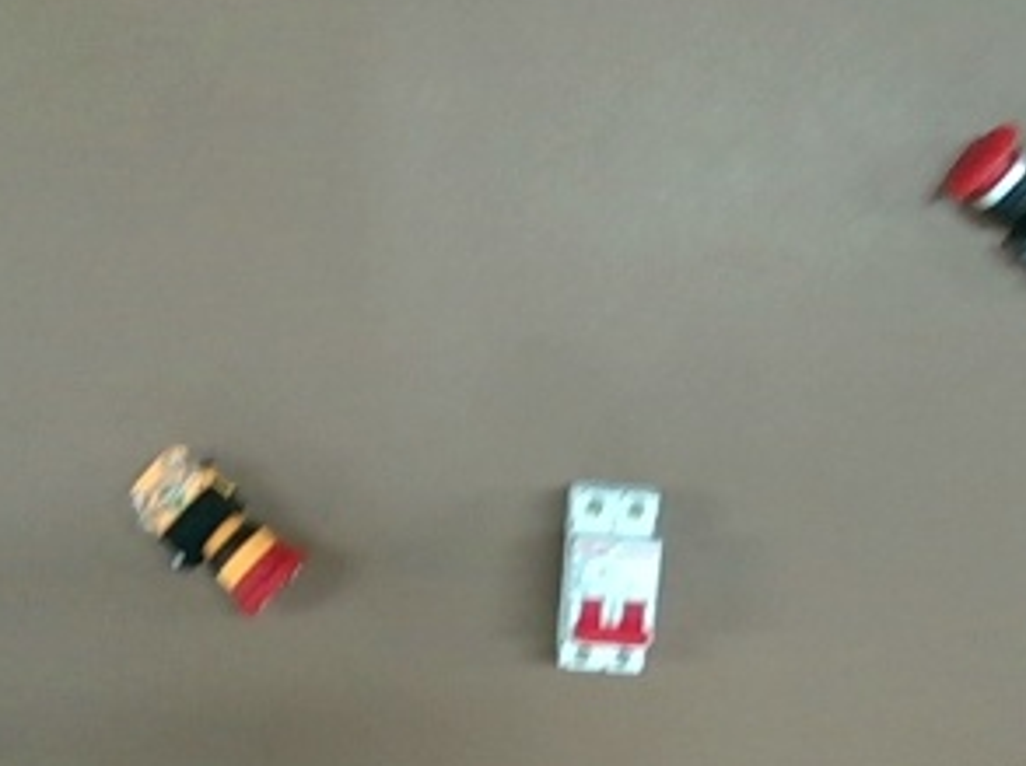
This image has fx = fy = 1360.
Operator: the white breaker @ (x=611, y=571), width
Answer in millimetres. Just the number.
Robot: 37
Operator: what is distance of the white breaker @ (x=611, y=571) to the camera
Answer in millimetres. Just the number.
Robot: 556
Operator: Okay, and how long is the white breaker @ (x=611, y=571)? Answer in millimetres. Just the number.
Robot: 80
